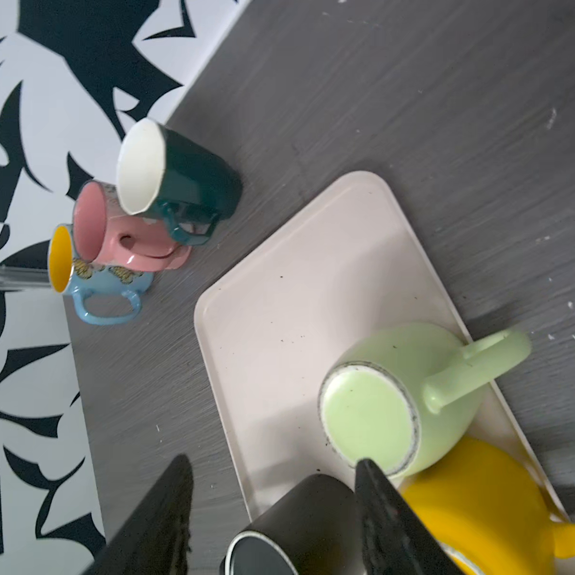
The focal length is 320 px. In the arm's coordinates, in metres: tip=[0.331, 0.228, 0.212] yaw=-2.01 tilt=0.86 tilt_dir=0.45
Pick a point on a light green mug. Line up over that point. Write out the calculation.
Light green mug: at (372, 419)
Spot straight below the gripper: (391, 400)
Error right in the image: about -0.010 m
Error up in the image: about -0.011 m
Image right, in the arm's axes = (cos(yaw), sin(yaw)) = (cos(-2.01), sin(-2.01)) = (-0.425, -0.905)
Image up, in the arm's axes = (-sin(yaw), cos(yaw)) = (0.905, -0.425)
Move = error right * image right + error up * image up = -0.010 * (-0.425, -0.905) + (-0.011) * (0.905, -0.425) = (-0.006, 0.014) m
Goal = tip + move = (0.331, 0.228) + (-0.006, 0.014) = (0.325, 0.242) m
Length of the move = sqrt((-0.006)^2 + 0.014^2) = 0.015 m
Lined up to begin with (within 0.02 m)? 0.015 < 0.02, so yes
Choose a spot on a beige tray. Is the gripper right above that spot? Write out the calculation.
Beige tray: at (306, 299)
Spot straight below the gripper: (391, 400)
Error right in the image: about -0.121 m
Error up in the image: about 0.048 m
Image right, in the arm's axes = (cos(yaw), sin(yaw)) = (cos(-2.01), sin(-2.01)) = (-0.425, -0.905)
Image up, in the arm's axes = (-sin(yaw), cos(yaw)) = (0.905, -0.425)
Move = error right * image right + error up * image up = -0.121 * (-0.425, -0.905) + 0.048 * (0.905, -0.425) = (0.095, 0.089) m
Goal = tip + move = (0.331, 0.228) + (0.095, 0.089) = (0.426, 0.317) m
Length of the move = sqrt(0.095^2 + 0.089^2) = 0.130 m
Lined up (within 0.02 m)? 0.130 >= 0.02, so no
